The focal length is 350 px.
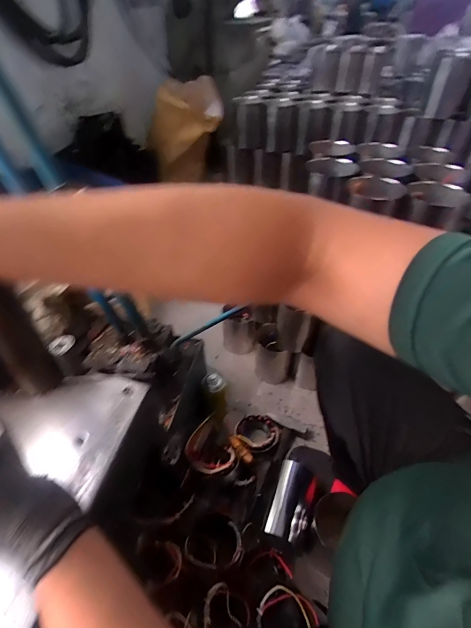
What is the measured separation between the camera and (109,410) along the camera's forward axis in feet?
1.894

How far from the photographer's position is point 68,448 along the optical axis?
530 millimetres

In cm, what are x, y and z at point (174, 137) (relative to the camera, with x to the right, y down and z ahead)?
(-31.0, -89.2, 176.8)

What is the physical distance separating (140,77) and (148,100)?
0.114 meters

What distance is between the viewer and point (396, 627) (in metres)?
0.268

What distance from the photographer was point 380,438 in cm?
54.7

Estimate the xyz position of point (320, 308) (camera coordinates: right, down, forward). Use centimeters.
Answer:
(7.0, -0.4, 28.8)

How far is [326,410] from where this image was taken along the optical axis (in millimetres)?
645

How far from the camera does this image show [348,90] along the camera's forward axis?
4.895 feet

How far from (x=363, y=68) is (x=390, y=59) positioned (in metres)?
0.781

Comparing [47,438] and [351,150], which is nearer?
[47,438]

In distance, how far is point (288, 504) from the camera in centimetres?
78.6

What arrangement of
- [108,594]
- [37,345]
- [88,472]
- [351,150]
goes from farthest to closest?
[351,150]
[37,345]
[88,472]
[108,594]

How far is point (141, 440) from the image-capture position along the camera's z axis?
78.2 cm

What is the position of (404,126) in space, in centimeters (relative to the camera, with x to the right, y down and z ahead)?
(56.9, -63.0, 117.8)

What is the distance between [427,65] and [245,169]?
1.089 metres

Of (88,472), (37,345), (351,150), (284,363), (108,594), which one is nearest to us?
(108,594)

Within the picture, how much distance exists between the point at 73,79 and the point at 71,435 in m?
1.738

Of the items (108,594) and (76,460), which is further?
(76,460)

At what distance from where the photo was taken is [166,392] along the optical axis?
0.827m

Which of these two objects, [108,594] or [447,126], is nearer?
[108,594]

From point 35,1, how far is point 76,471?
58.23 inches

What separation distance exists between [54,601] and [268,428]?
2.452ft
